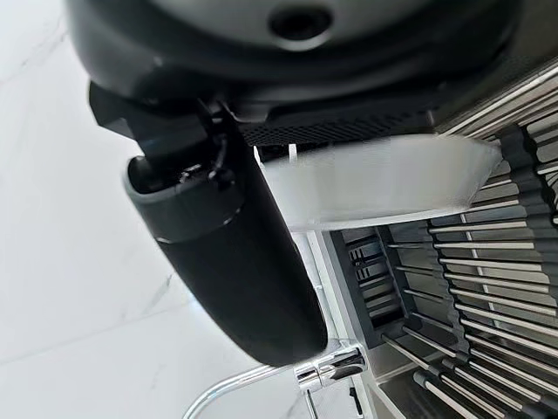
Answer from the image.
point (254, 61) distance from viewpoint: 1.9 in
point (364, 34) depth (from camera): 1.7 in
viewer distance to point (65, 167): 19.3 in
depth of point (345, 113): 2.3 in
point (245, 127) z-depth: 2.5 in
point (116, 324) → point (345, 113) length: 22.0 in
